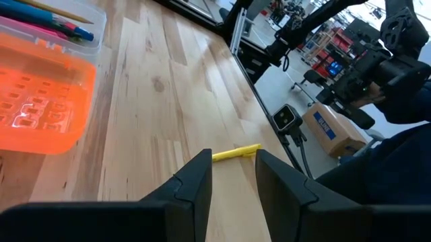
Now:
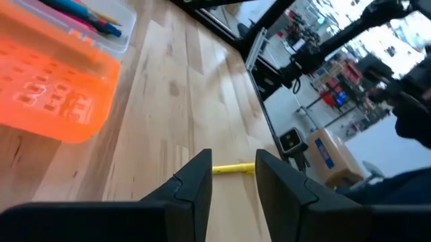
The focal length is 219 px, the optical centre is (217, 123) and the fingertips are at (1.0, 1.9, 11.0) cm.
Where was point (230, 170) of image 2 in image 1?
[226, 156]
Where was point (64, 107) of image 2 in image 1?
[43, 119]
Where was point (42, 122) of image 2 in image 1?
[20, 139]
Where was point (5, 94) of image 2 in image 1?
out of view
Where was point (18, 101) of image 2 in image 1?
out of view
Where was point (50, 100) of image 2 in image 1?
[27, 115]
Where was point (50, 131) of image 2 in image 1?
[30, 146]
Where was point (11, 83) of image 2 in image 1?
out of view
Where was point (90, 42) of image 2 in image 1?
[60, 49]
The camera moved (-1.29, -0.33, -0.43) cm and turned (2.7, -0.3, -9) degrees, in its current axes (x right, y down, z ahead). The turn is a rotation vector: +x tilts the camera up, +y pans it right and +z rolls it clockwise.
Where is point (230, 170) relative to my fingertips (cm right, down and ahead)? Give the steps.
Same point in image 1: (226, 156)
Lens distortion: small
Corrected for the turn = (226, 156) rotated by (-2.7, 0.3, 9) degrees = (221, 168)
Parallax in x = 221 - 230 = -9 px, too small to triangulate
Depth: about 31.7 cm
Right of the camera: about 2.0 cm
Down from the camera: about 6.9 cm
From the fingertips = (right, down, depth) - fingertips = (2.0, 6.9, 31.7) - (1.0, 1.9, 11.0) = (1.0, 5.0, 20.7) cm
If I closed now, would that point be between the fingertips? no
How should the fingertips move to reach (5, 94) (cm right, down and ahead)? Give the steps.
Same point in image 1: out of view, so can't triangulate
Depth: about 16.9 cm
Right of the camera: about -16.6 cm
Down from the camera: about -2.2 cm
From the fingertips = (right, down, depth) - fingertips = (-16.6, -2.2, 16.9) - (1.0, 1.9, 11.0) = (-17.6, -4.1, 5.9) cm
If I closed now, would that point be between the fingertips? no
